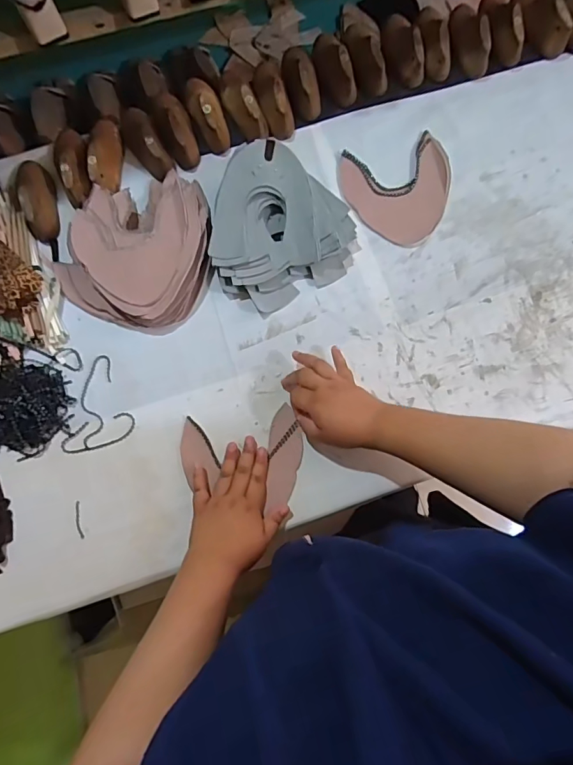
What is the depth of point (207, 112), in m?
0.68
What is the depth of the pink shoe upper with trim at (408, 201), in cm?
69.7
